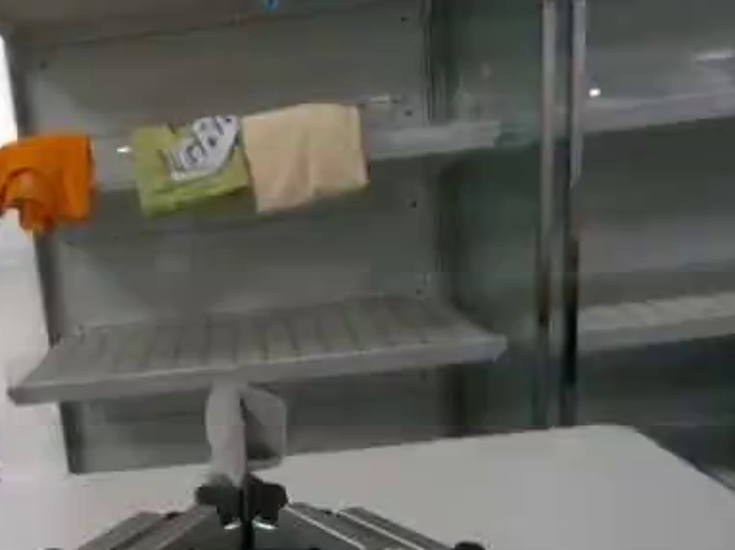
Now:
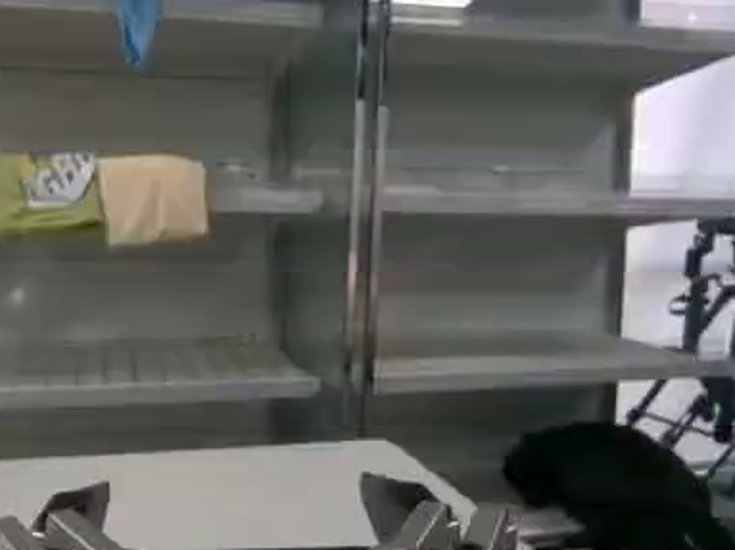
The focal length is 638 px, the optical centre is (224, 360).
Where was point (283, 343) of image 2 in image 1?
[455, 298]
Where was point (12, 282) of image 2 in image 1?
[163, 259]
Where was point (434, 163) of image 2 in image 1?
[636, 64]
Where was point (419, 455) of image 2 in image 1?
[627, 415]
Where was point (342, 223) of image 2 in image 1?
[527, 154]
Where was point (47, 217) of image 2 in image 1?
[192, 188]
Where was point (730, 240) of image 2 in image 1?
out of view
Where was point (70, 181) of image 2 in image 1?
[212, 147]
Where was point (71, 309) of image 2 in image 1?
[224, 280]
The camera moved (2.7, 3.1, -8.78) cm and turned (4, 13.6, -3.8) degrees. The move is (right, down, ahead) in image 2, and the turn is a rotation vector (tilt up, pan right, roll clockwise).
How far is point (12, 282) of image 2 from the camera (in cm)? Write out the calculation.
Match in image 1: (163, 259)
Lens distortion: small
Without the rotation = (163, 259) rotated by (-4, -13.6, 3.8) degrees = (11, 291)
Disparity in y = 291 − 282 = 9 px, too small to triangulate
Estimated depth ≈ 149.9 cm
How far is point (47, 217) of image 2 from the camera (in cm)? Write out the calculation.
Match in image 1: (192, 188)
Lens distortion: small
Without the rotation = (192, 188) rotated by (-4, -13.6, 3.8) degrees = (48, 223)
Disparity in y = 223 − 217 = 6 px, too small to triangulate
Estimated depth ≈ 111.7 cm
